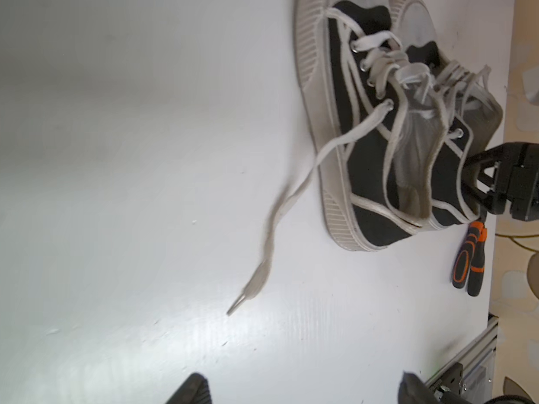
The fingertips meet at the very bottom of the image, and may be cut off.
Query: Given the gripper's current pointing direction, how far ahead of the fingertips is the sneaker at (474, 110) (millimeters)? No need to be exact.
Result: Approx. 259 millimetres
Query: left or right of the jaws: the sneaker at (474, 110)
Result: Right
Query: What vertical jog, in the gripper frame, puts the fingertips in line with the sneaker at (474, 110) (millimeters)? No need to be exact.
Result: Up by 51 millimetres
